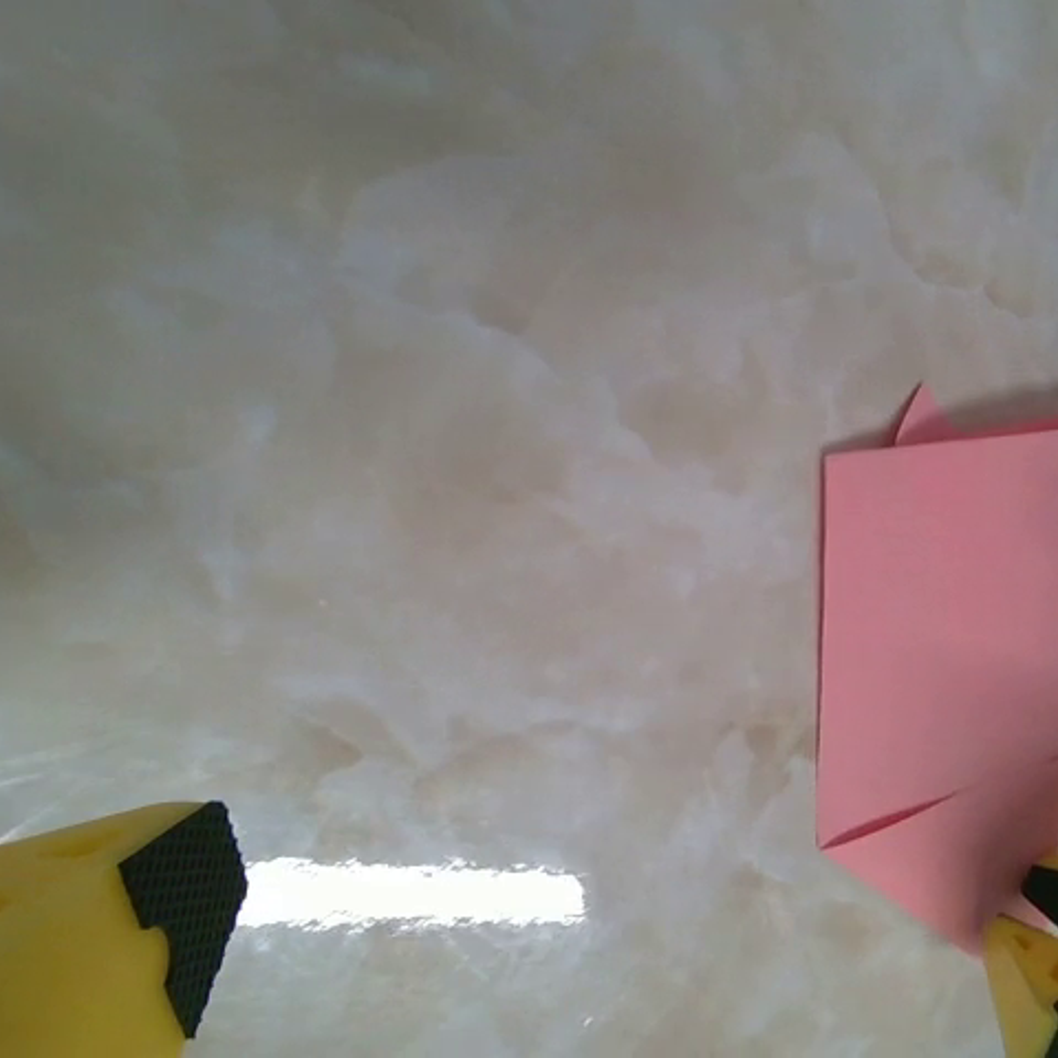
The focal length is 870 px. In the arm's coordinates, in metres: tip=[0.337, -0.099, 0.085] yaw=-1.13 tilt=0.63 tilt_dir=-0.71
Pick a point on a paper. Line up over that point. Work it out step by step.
Paper: pixel (957, 640)
Going straight down, the gripper lands at: (434, 660)
Error right in the image ≈ 0.140 m
Error up in the image ≈ -0.021 m (measured in the arm's xy plane; from this camera angle, the point appears above the landing spot)
Image right, in the arm's axes = (cos(yaw), sin(yaw)) = (cos(-1.13), sin(-1.13)) = (0.427, -0.904)
Image up, in the arm's axes = (-sin(yaw), cos(yaw)) = (0.904, 0.427)
Move = error right × image right + error up × image up = 0.140 × (0.427, -0.904) + (-0.021) × (0.904, 0.427) = (0.041, -0.136) m
New position = tip + move = (0.337, -0.099) + (0.041, -0.136) = (0.378, -0.235) m
Distance to move = √(0.041² + (-0.136)²) = 0.142 m
Already lined up (within 0.02 m)? 0.142 ≥ 0.02, so no
